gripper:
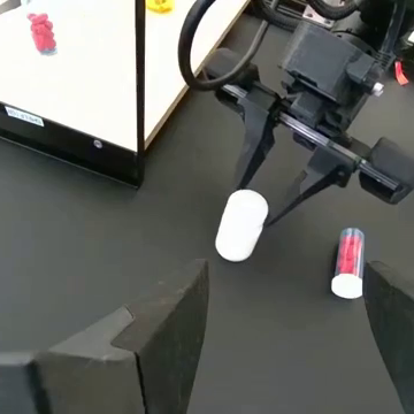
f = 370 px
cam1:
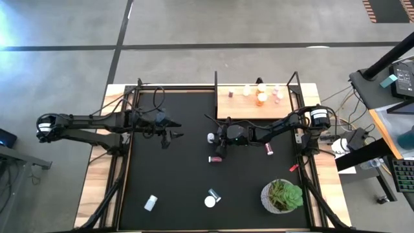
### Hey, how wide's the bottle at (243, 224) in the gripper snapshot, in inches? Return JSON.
{"value_in": 1.4}

